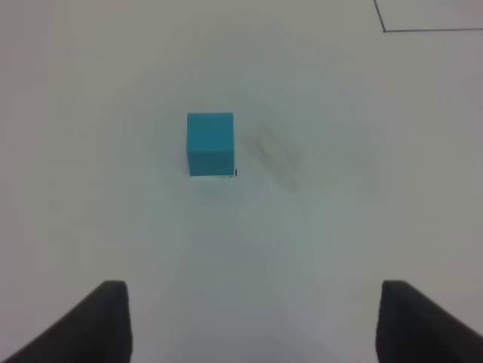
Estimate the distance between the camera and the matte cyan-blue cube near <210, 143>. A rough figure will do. Close to 373 millimetres.
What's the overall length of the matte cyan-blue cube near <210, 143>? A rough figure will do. About 56 millimetres, I think.
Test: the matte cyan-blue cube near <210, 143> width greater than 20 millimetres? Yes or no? yes
